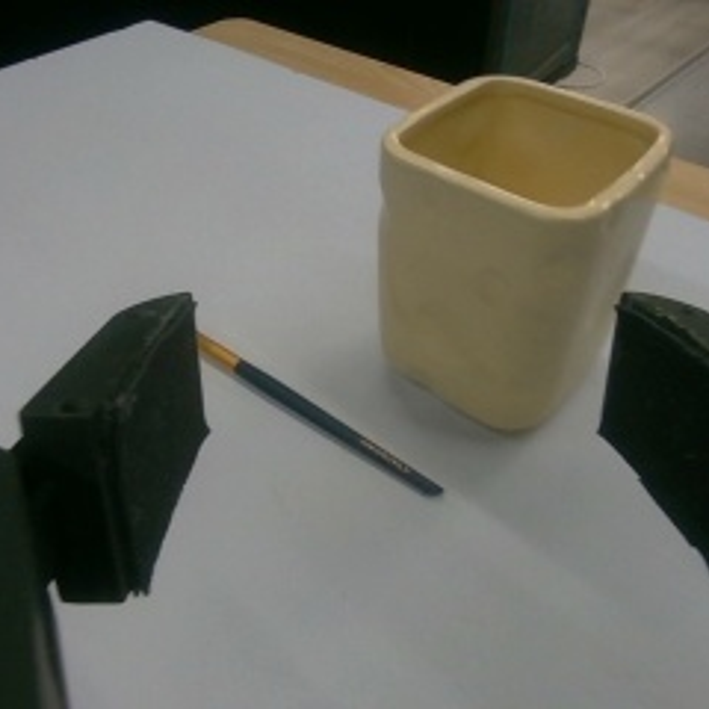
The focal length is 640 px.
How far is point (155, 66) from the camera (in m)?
0.545
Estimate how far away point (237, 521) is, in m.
0.245
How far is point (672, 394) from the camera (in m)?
0.087
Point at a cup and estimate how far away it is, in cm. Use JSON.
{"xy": [524, 166], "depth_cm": 27.4}
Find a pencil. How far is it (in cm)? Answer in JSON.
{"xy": [237, 364], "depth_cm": 29.4}
